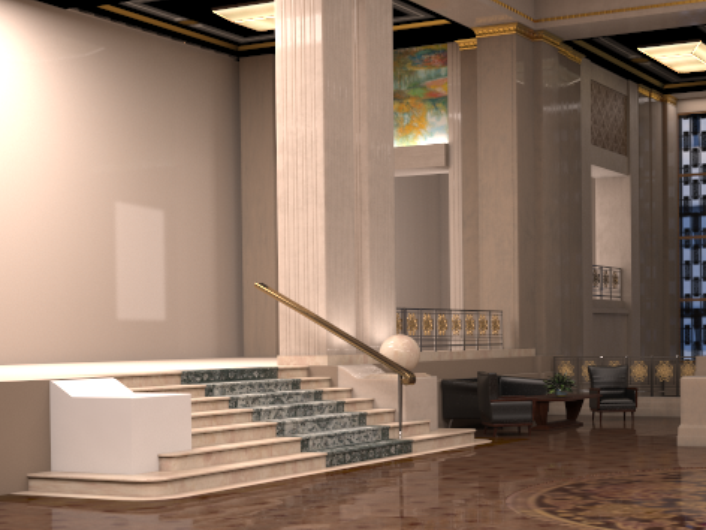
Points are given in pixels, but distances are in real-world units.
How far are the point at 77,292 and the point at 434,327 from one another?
223 inches

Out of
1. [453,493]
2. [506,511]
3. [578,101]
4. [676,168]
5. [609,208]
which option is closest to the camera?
[506,511]

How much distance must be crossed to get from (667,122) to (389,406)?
14218mm

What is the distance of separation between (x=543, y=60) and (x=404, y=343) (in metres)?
7.82

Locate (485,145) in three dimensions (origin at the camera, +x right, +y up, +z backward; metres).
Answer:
(2.17, 1.94, -21.62)

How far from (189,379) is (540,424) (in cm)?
575

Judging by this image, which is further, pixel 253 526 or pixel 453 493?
pixel 453 493

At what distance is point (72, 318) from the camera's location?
20655 millimetres

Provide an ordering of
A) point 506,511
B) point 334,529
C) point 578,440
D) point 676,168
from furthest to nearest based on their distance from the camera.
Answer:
point 676,168 → point 578,440 → point 506,511 → point 334,529

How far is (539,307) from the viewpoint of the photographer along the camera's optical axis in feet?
71.4

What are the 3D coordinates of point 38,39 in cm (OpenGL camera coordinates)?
(-464, 331, -2034)

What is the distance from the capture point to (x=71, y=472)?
11.8 metres

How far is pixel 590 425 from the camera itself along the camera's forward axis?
61.1 feet

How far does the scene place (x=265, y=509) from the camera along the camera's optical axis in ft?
33.1

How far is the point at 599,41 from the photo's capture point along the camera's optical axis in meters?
23.4

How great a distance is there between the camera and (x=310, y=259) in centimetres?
1644

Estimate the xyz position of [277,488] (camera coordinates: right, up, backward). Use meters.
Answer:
(-0.66, -1.95, -11.50)

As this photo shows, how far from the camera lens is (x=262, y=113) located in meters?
24.0

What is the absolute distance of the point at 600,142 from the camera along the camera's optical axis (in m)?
24.8

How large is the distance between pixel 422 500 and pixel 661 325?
17927 mm

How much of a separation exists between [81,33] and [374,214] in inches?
256

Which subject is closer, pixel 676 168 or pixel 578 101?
pixel 578 101
